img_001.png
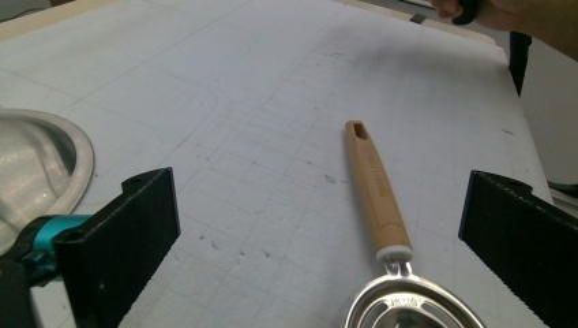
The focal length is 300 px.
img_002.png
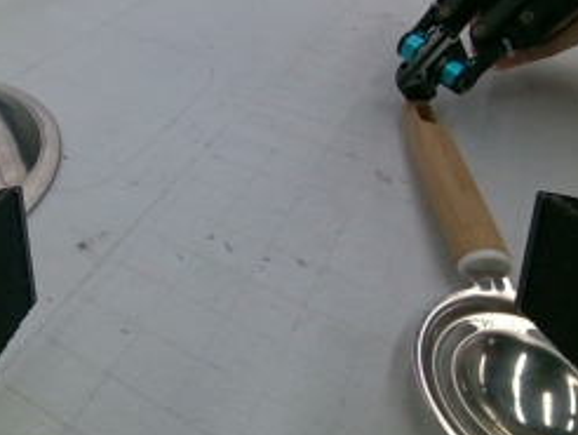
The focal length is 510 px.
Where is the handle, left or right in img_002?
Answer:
Right
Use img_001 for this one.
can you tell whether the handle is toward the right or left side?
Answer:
Right
